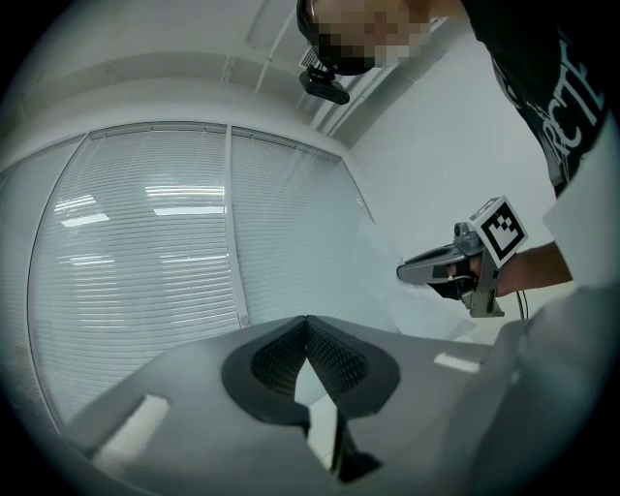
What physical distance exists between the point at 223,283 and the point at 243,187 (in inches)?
19.15

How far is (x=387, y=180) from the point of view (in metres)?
1.24

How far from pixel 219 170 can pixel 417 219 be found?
140.7 centimetres

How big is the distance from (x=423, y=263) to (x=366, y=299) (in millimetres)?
738

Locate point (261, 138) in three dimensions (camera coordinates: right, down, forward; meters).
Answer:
(-0.362, -0.808, 0.890)

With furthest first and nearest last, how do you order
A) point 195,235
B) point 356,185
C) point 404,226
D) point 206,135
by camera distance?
point 356,185, point 404,226, point 206,135, point 195,235

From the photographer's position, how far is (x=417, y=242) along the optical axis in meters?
1.03

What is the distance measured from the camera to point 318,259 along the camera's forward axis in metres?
0.76

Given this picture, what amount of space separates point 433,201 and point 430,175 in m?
0.23

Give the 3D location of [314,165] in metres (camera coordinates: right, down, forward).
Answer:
(0.030, -0.668, 1.079)

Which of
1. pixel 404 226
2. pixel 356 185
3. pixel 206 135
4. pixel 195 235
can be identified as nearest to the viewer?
pixel 195 235

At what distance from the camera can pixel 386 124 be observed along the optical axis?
119.9cm

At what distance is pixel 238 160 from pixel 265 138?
14.54 inches

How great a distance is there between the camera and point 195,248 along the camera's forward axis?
0.47 m

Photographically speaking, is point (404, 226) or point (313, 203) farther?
point (404, 226)

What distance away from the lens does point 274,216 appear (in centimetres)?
71.8

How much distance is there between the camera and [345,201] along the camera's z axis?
1098 mm

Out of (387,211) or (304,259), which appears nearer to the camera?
(304,259)

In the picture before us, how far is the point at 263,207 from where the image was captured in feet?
2.31

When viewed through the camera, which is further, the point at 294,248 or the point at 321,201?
the point at 321,201

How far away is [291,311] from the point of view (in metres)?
0.59

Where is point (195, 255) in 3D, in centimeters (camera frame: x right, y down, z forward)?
(-42.8, 2.6, 46.1)

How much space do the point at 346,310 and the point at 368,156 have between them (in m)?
1.56
